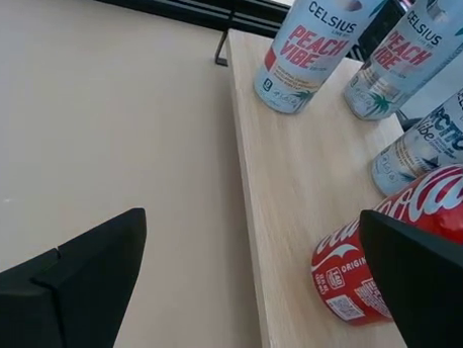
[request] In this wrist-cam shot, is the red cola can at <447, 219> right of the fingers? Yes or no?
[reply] yes
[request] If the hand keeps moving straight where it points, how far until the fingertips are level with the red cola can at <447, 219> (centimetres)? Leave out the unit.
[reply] 2.6
